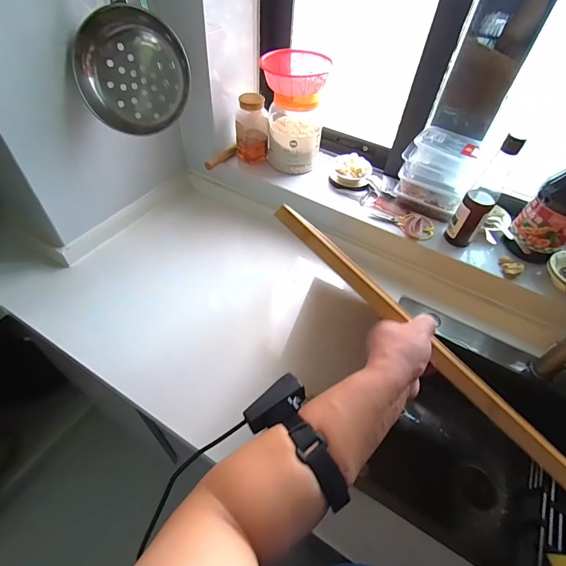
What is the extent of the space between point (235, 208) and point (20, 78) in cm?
59.0

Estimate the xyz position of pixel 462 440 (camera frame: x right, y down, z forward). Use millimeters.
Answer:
(442, 388, 838)

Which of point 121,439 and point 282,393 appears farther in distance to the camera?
point 121,439

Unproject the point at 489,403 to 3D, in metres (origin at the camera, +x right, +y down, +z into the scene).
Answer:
(0.239, 0.140, 0.395)

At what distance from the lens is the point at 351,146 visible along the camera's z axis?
39.84 inches

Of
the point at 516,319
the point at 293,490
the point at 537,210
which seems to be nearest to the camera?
the point at 293,490

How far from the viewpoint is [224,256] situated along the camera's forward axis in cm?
114.4

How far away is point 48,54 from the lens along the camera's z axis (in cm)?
64.5

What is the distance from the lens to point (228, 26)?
0.915 m

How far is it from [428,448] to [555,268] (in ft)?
1.567

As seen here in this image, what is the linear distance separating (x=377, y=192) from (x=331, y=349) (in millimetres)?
437

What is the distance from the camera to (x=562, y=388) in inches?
30.54

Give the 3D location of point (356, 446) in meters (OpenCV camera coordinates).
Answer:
(0.069, 0.154, 0.320)

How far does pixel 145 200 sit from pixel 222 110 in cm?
32.4

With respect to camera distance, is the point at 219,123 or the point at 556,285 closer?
the point at 556,285

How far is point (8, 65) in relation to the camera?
1.942ft

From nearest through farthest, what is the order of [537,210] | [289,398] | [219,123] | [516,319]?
[289,398] → [537,210] → [516,319] → [219,123]

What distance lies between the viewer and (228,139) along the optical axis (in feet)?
3.158

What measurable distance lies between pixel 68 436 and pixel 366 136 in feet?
4.744

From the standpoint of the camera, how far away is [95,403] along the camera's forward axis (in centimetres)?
128.8

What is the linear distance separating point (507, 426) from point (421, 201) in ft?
1.953

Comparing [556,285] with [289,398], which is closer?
[289,398]

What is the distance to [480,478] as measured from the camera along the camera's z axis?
795 mm
